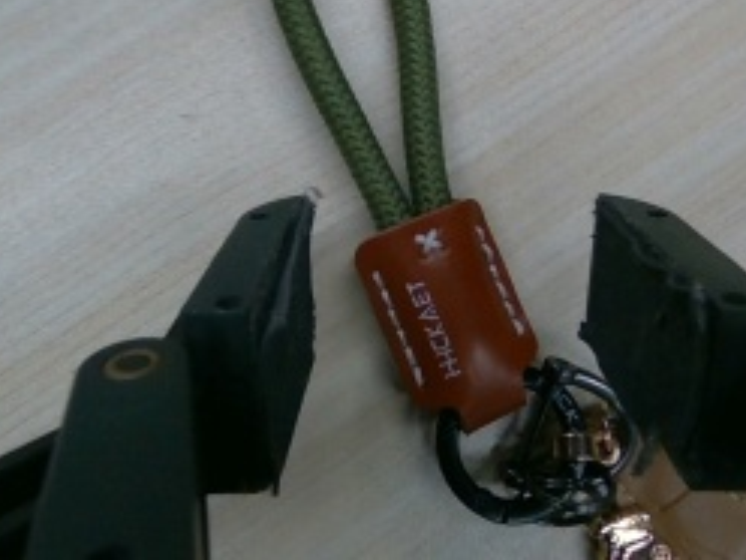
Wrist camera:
- Is the brown stitched leather tag located at [440, 314]'s width under 0.57in? (yes/no)
- No
- How long is the brown stitched leather tag located at [440, 314]? Tell me briefly.
- The longest measurement of the brown stitched leather tag located at [440, 314] is around 1.5in.
